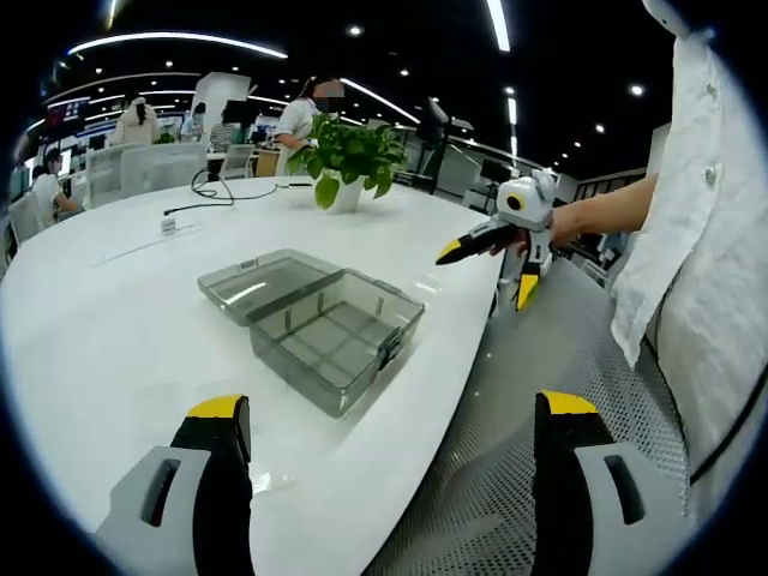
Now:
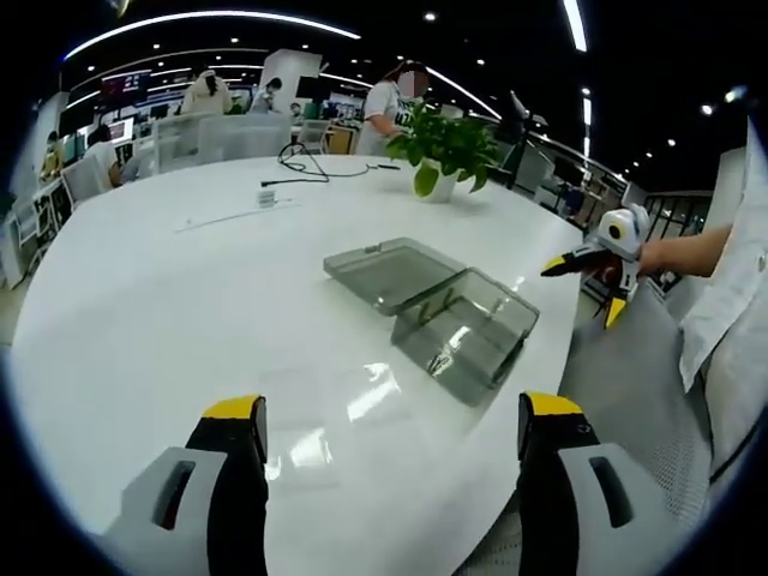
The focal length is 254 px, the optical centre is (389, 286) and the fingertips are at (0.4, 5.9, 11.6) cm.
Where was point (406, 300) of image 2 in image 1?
[256, 308]
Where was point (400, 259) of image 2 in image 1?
[279, 272]
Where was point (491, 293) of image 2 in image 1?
[371, 293]
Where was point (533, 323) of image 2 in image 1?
[416, 318]
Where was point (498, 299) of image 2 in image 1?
[380, 298]
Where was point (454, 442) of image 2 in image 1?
[314, 456]
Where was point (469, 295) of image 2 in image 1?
[350, 299]
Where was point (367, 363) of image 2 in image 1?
[227, 376]
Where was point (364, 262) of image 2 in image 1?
[239, 277]
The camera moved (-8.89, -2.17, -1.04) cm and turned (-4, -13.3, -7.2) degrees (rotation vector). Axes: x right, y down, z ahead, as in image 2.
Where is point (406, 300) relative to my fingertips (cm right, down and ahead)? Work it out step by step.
Match in image 1: (256, 308)
Lens distortion: too large to triangulate
Depth ≈ 25.5 cm
Right of the camera = (x − centre x) × depth ÷ focal length = (406 − 389) × 25.5 ÷ 254 = 1.7 cm
Down from the camera = (y − centre y) × depth ÷ focal length = (300 − 286) × 25.5 ÷ 254 = 1.4 cm
Offset = (right, down, depth) − fingertips = (1.7, 1.4, 25.5) − (0.4, 5.9, 11.6) = (1.3, -4.5, 13.9) cm
Is that point where the fingertips would close? no
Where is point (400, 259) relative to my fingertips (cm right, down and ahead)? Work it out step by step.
Match in image 1: (279, 272)
Lens distortion: too large to triangulate
Depth ≈ 36.1 cm
Right of the camera = (x − centre x) × depth ÷ focal length = (400 − 389) × 36.1 ÷ 254 = 1.6 cm
Down from the camera = (y − centre y) × depth ÷ focal length = (259 − 286) × 36.1 ÷ 254 = -3.8 cm
Offset = (right, down, depth) − fingertips = (1.6, -3.8, 36.1) − (0.4, 5.9, 11.6) = (1.2, -9.7, 24.5) cm
Is that point where the fingertips would close? no
